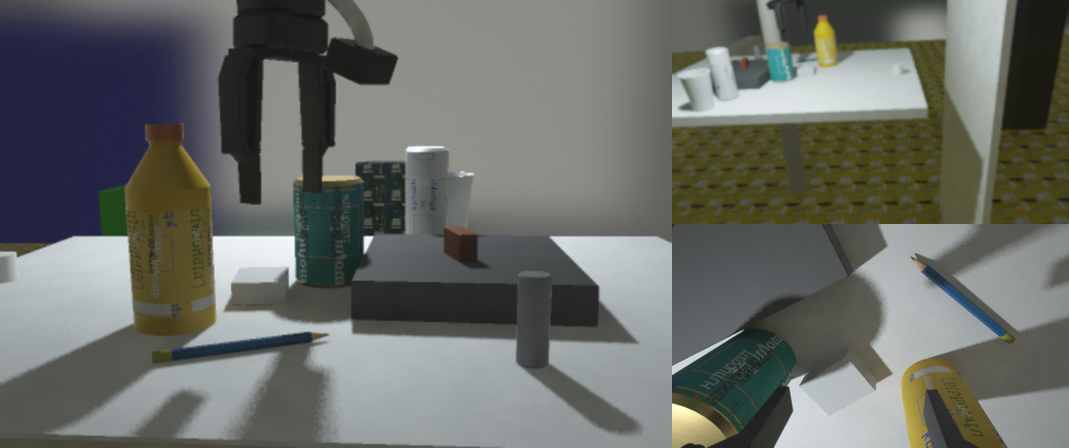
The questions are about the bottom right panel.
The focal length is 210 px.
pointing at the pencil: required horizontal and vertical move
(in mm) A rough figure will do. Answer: It needs 92 millimeters to the right and 39 millimeters up.
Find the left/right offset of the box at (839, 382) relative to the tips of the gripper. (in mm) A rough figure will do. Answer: About 28 millimeters to the left, I think.
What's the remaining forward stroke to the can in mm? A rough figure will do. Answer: I'd say 17 millimeters.
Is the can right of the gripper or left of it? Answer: Left.
